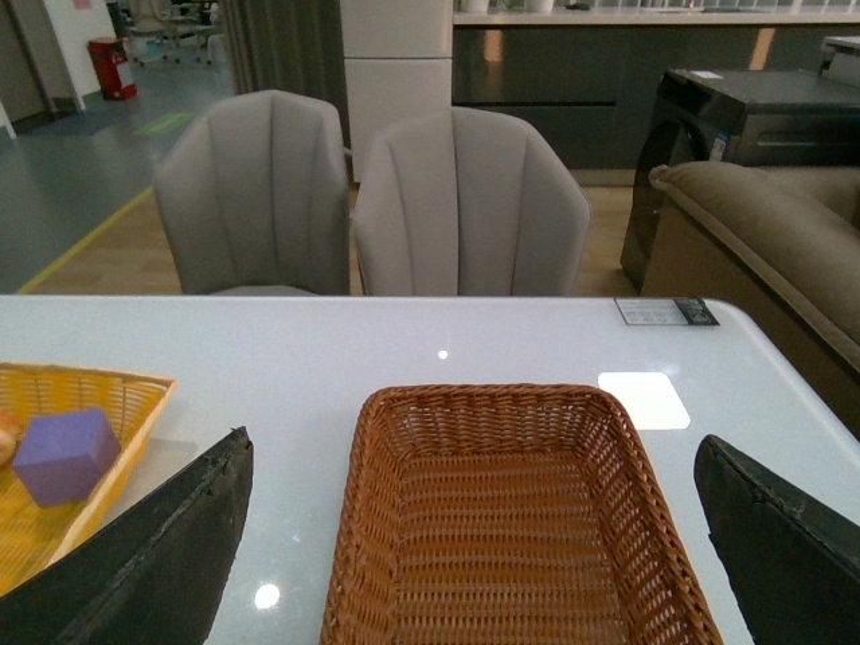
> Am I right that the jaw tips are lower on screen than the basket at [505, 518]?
no
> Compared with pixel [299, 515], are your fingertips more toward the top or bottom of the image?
top
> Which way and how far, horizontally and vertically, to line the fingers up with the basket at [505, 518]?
5.8 cm right, 31.3 cm down
